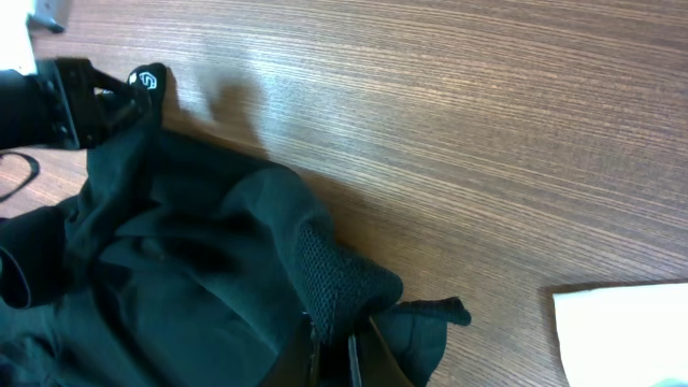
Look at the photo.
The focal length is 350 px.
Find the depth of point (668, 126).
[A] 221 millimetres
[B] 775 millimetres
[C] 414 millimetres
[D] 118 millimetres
[A] 221 millimetres

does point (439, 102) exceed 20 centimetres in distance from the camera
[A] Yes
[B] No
[A] Yes

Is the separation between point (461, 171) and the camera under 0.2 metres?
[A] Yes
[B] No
[B] No

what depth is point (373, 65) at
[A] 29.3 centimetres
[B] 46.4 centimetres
[A] 29.3 centimetres

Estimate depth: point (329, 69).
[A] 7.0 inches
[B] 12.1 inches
[B] 12.1 inches

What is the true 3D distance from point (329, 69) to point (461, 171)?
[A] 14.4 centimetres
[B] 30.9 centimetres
[A] 14.4 centimetres

